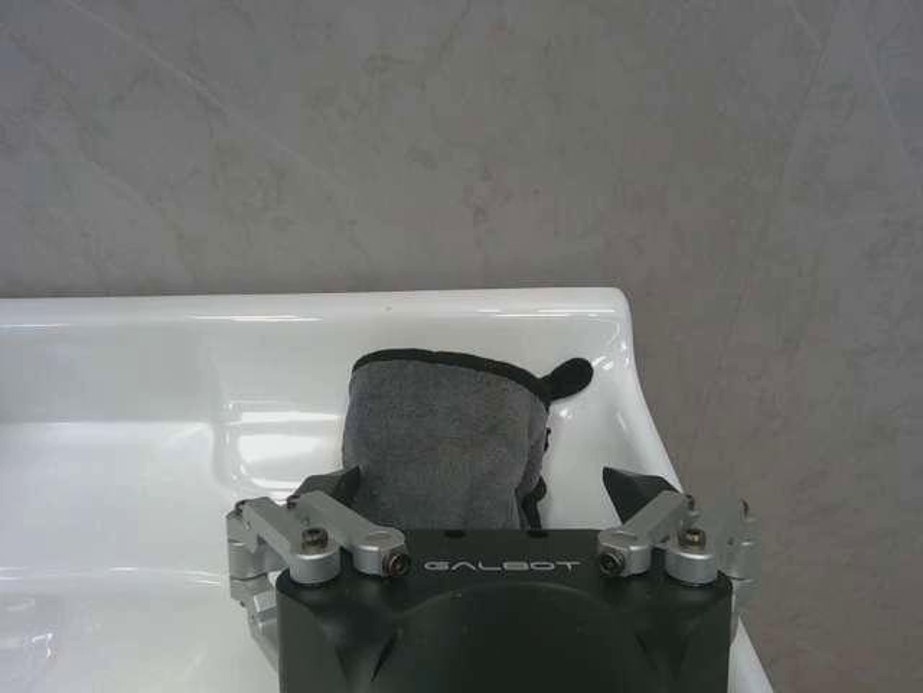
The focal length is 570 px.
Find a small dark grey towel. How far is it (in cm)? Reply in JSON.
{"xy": [447, 433], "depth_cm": 23.5}
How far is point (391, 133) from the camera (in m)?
0.267
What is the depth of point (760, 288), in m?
0.332
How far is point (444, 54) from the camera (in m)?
0.249
